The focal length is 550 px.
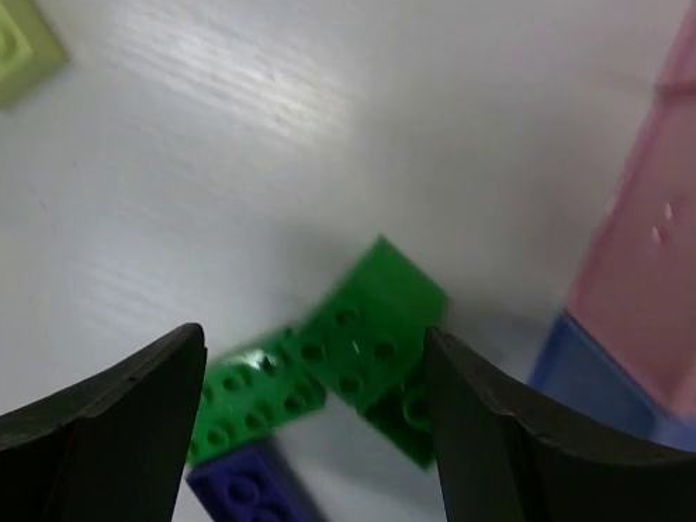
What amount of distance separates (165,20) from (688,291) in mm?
170

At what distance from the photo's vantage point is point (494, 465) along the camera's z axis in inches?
3.26

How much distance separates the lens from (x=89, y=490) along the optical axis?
7.9 centimetres

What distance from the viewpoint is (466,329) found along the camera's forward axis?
194 millimetres

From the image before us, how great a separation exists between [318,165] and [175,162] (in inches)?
1.94

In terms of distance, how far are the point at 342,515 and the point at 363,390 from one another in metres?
0.07

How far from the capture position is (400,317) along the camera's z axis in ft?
0.57

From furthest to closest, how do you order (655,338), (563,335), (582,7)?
(563,335)
(582,7)
(655,338)

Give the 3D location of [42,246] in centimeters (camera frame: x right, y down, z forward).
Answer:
(-11.1, -0.5, 19.7)

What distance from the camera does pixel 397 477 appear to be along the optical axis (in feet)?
0.68

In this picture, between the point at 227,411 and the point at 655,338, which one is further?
the point at 227,411

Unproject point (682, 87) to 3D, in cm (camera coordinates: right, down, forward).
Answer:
(10.0, -5.1, 16.6)

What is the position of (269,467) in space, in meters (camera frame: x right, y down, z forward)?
(-0.029, 0.075, 0.198)

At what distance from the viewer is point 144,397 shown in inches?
4.00

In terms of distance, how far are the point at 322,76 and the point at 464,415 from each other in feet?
0.39

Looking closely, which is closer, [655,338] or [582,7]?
[655,338]

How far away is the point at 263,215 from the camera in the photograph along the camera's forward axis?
18.9 centimetres

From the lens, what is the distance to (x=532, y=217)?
7.22 inches

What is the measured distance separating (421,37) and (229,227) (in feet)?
0.29

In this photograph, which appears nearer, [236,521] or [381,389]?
[381,389]

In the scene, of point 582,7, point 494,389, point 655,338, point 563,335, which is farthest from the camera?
point 563,335

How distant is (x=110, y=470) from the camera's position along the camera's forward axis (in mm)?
87

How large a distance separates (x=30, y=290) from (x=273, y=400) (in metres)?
0.10
